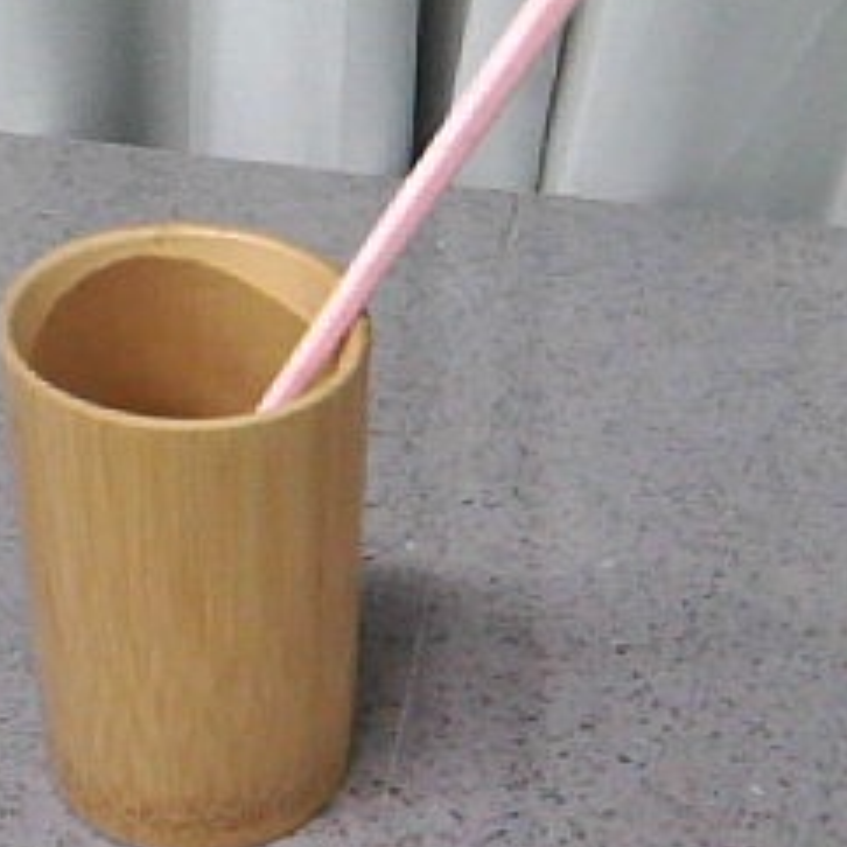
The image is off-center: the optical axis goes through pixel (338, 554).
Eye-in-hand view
Using the camera axes x right, y forward, z up, what are the x, y, z coordinates of the bamboo cylinder in centimeters? -3.0, 34.6, 0.6
